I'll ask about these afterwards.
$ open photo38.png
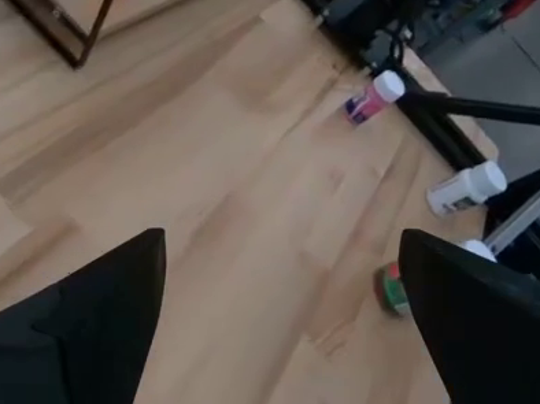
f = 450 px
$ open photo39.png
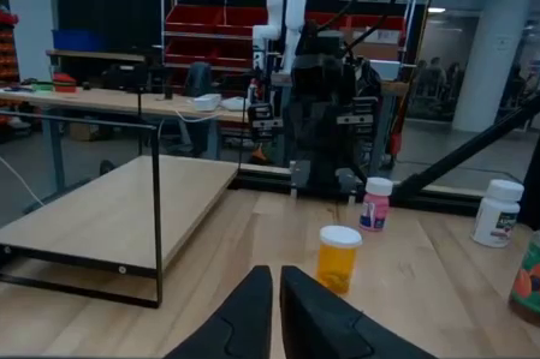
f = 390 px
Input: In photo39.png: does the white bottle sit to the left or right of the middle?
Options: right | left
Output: right
